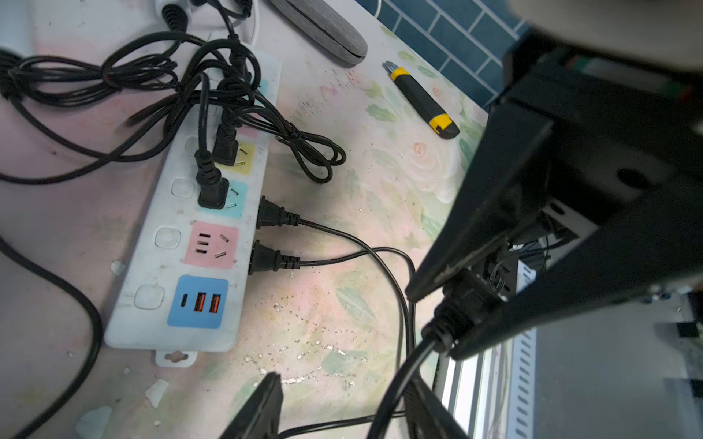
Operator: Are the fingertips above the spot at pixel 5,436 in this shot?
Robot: Yes.
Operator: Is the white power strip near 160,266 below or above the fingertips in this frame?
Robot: Above.
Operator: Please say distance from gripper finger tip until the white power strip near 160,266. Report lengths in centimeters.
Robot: About 16 centimeters.
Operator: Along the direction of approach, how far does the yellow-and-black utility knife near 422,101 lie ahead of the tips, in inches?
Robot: About 15 inches.
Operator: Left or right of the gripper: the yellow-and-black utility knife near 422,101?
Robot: Right.
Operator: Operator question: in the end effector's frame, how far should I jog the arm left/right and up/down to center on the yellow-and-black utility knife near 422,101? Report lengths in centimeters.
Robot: Right: 13 centimeters, then up: 9 centimeters.
